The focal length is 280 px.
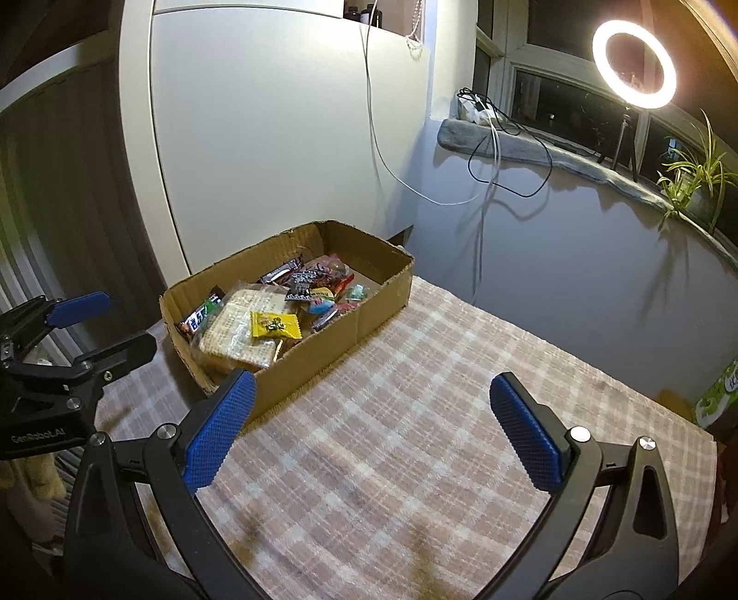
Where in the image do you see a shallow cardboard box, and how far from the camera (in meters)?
(323,351), 0.253 meters

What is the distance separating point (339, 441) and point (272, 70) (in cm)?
45.5

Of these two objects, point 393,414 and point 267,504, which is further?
point 393,414

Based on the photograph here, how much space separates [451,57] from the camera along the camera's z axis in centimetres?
57.1

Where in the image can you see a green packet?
[720,393]

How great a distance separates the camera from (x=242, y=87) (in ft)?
0.897

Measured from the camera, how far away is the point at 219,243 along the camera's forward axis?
1.199ft

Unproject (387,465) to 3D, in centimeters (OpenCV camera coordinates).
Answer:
(1.4, 14.2, 20.3)

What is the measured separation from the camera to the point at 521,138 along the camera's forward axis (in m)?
0.515

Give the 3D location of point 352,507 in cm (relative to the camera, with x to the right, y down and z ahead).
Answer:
(-1.4, 16.4, 17.2)

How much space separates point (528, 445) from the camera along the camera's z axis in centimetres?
7.0

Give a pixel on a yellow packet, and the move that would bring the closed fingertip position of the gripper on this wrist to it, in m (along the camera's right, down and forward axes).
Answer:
[275,324], offset (-0.091, -0.006, 0.127)

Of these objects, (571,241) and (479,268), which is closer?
(571,241)

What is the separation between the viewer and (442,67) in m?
0.565

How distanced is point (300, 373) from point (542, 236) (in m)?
0.633

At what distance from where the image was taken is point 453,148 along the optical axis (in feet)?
2.075

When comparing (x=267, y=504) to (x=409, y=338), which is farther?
(x=409, y=338)

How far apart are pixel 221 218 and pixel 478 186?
58.7 centimetres

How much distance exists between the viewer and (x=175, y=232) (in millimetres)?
294

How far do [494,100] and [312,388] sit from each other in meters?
1.397
